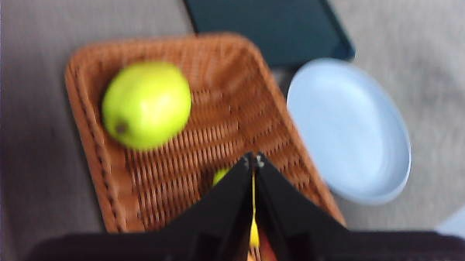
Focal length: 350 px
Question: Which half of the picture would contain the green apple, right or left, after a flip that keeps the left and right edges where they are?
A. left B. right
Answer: A. left

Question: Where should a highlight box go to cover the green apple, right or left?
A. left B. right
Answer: A. left

